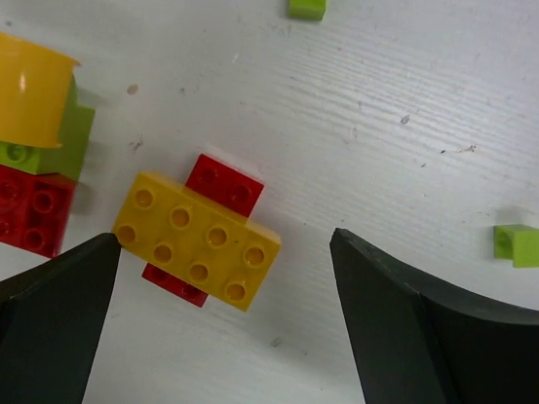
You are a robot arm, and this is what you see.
Q1. If the lime green brick seen at (x=519, y=242) started tipping sideways toward the yellow brick seen at (x=180, y=231), which side of the lime green brick seen at (x=519, y=242), right or left as the camera sees it, would need a brace?
A1. Left

Q2. To approach the lime green brick seen at (x=519, y=242) from its side facing away from the gripper, should you come in from the right or left, in the camera's view?
A2. Right

Q3. If you pull the yellow brick seen at (x=180, y=231) toward the centre of the photo, on which side of it are you, right or left?
A3. Right

